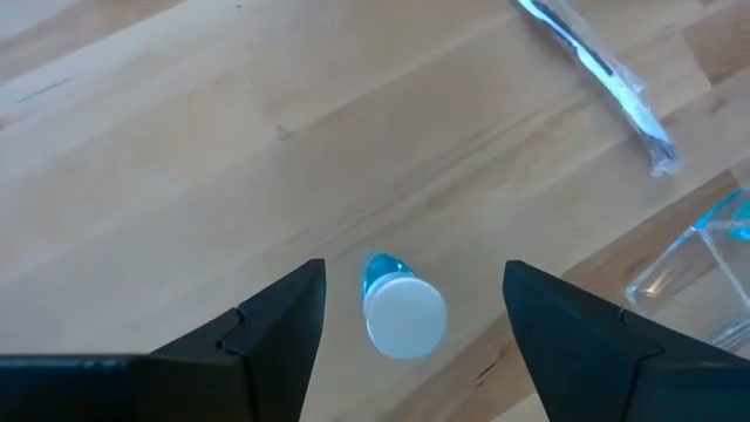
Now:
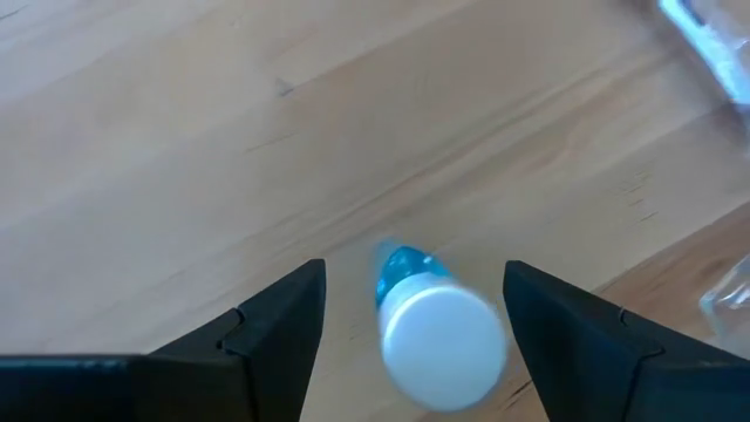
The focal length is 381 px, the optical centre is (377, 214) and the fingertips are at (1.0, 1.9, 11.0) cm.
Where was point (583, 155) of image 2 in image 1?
[526, 178]
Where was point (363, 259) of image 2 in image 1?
[356, 268]
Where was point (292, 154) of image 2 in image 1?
[293, 185]
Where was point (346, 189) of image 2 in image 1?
[339, 211]
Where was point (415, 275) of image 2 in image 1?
[388, 274]
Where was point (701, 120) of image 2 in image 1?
[616, 148]
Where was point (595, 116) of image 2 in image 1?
[534, 147]
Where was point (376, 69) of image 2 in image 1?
[359, 115]
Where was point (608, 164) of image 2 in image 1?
[546, 185]
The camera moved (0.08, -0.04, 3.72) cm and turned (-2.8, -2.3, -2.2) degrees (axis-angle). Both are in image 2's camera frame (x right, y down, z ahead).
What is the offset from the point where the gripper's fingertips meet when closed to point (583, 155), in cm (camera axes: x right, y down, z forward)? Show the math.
Match in image 1: (526, 178)
Lens distortion: small
Corrected for the turn = (526, 178) rotated by (2.8, 2.3, 2.2) degrees = (546, 165)
Parallax in x = 546 - 583 = -37 px
Pixels from centre = 546 - 377 = 169 px
Depth = (focal length * move right - pixels from centre * move ahead) / parallax = (381 * 0.08 - 169 * 3.72) / (-37) = (30.48 - 628.68) / (-37) = -598.2 / (-37) = 16.2 cm
Right of the camera = (x - centre x) * depth / focal length = (583 - 377) * 16.2 / 381 = 8.8 cm
Down from the camera = (y - centre y) * depth / focal length = (155 - 214) * 16.2 / 381 = -2.5 cm
Offset = (right, down, depth) - fingertips = (8.8, -2.5, 16.2) - (1.0, 1.9, 11.0) = (7.8, -4.4, 5.2) cm
Between the fingers? no
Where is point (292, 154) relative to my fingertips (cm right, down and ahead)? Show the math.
Match in image 1: (293, 185)
Lens distortion: small
Corrected for the turn = (293, 185) rotated by (2.8, 2.3, 2.2) degrees = (310, 164)
Parallax in x = 310 - 292 = 18 px
Pixels from centre = 310 - 377 = -67 px
Depth = (focal length * move right - pixels from centre * move ahead) / parallax = (381 * 0.08 - (-67) * 3.72) / 18 = (30.48 - (-249.24)) / 18 = 279.72 / 18 = 15.5 cm
Right of the camera = (x - centre x) * depth / focal length = (292 - 377) * 15.5 / 381 = -3.5 cm
Down from the camera = (y - centre y) * depth / focal length = (154 - 214) * 15.5 / 381 = -2.4 cm
Offset = (right, down, depth) - fingertips = (-3.5, -2.4, 15.5) - (1.0, 1.9, 11.0) = (-4.5, -4.3, 4.5) cm
Between the fingers? no
